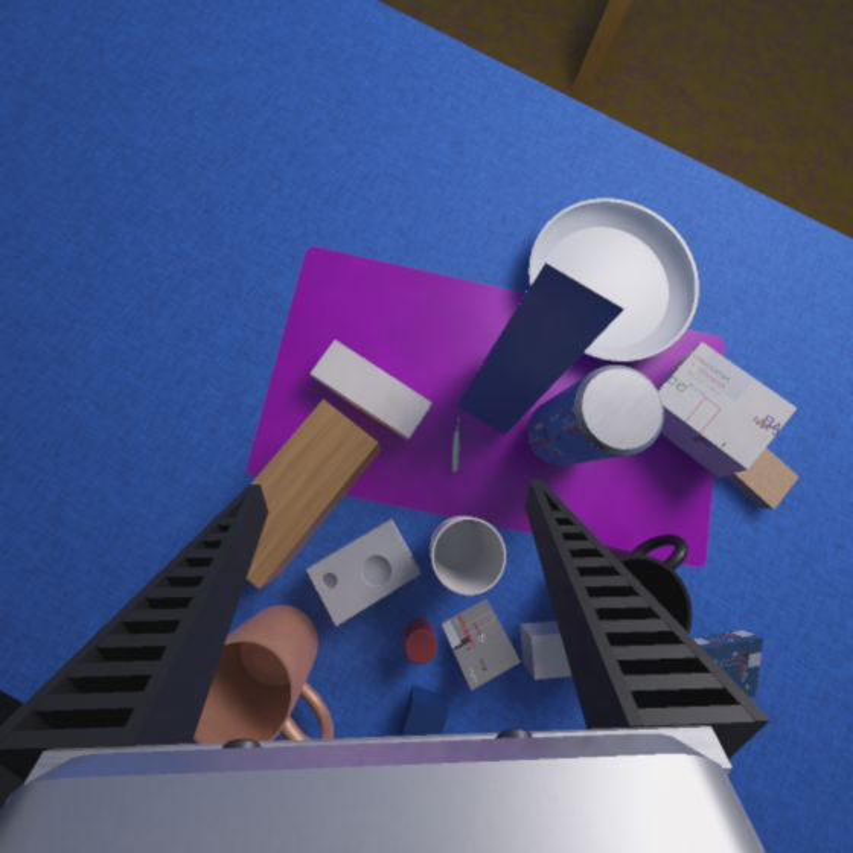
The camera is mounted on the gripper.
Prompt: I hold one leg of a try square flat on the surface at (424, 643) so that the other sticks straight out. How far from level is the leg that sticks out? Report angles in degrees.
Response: 89

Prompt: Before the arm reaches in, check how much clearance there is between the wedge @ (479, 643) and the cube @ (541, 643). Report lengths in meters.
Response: 0.010

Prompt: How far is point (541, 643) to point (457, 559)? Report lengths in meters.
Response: 0.097

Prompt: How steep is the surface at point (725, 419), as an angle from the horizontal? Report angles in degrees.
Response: 10

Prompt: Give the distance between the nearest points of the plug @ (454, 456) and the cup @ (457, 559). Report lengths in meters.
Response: 0.043

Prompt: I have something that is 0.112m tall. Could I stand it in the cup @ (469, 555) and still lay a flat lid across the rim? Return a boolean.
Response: False

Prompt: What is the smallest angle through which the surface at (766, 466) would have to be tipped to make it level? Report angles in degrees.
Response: 0

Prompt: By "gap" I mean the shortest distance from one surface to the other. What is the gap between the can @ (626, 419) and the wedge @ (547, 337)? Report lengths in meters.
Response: 0.012

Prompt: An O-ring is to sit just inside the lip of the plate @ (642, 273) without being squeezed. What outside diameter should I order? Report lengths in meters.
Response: 0.169

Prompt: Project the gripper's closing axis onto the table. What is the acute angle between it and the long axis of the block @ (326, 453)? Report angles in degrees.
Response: 51

